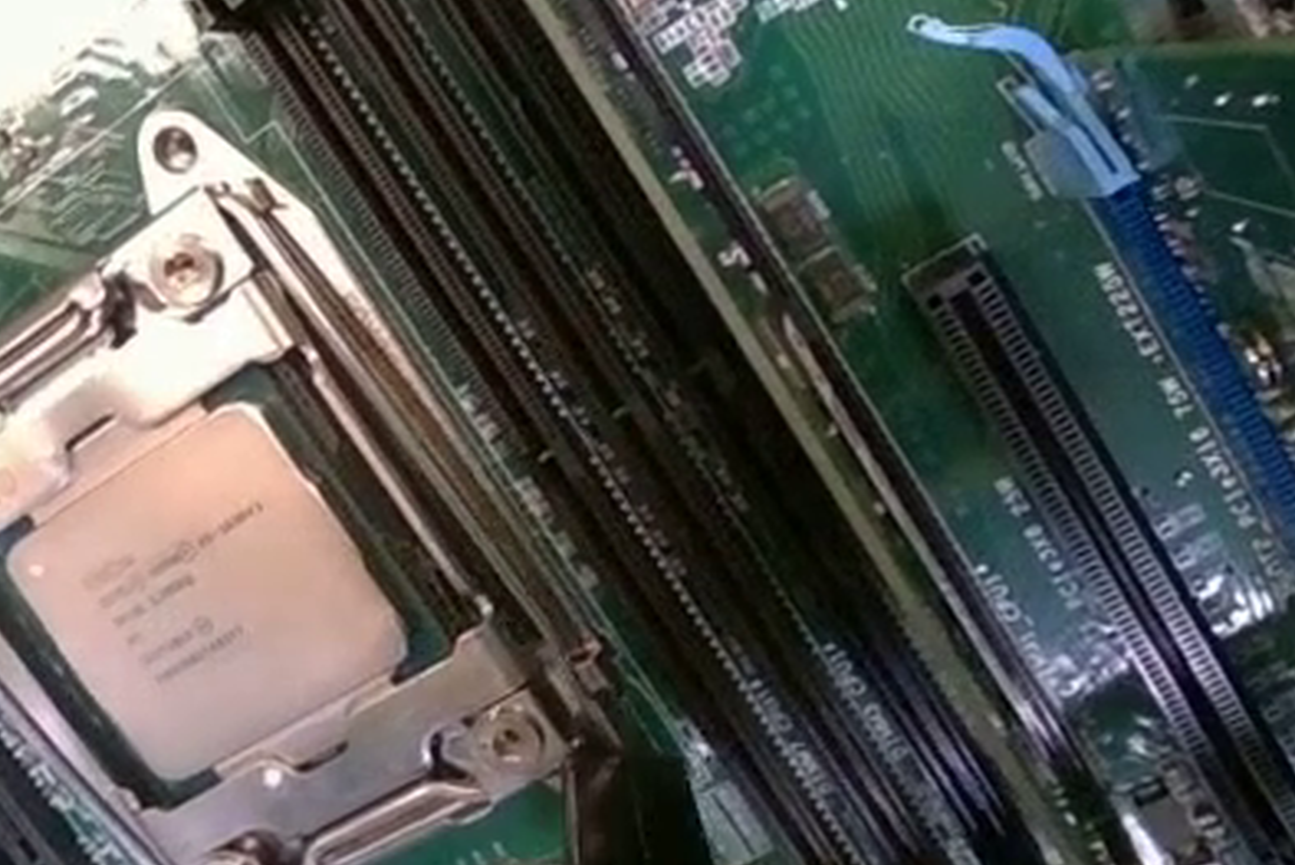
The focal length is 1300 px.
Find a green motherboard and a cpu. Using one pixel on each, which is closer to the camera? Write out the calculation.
Green motherboard: at (793, 21), depth ~ 13.9 cm
Cpu: at (205, 610), depth ~ 16.1 cm
Comparison: 13.9 < 16.1
Closer to the camera: green motherboard
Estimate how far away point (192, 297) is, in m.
0.152
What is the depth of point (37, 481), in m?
0.161
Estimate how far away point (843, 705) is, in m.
0.155
